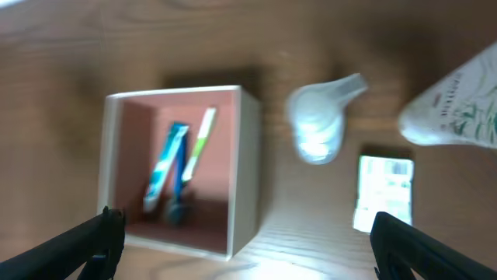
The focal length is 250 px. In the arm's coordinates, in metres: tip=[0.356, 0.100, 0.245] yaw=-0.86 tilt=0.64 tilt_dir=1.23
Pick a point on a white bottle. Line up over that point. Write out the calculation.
White bottle: pixel (318, 101)
Going straight down, the gripper lands at: (314, 187)
Gap right in the image: about 0.021 m
Gap up in the image: about 0.070 m
Image right, in the arm's axes = (cos(yaw), sin(yaw)) = (cos(-0.86), sin(-0.86)) = (0.652, -0.758)
Image up, in the arm's axes = (-sin(yaw), cos(yaw)) = (0.758, 0.652)
Move = gap right * image right + gap up * image up = 0.021 * (0.652, -0.758) + 0.070 * (0.758, 0.652) = (0.067, 0.030) m
Target = tip + move = (0.356, 0.100) + (0.067, 0.030) = (0.423, 0.130) m
Length of the move = sqrt(0.067^2 + 0.030^2) = 0.073 m
Lined up before moving (within 0.02 m)? 0.073 >= 0.02, so no
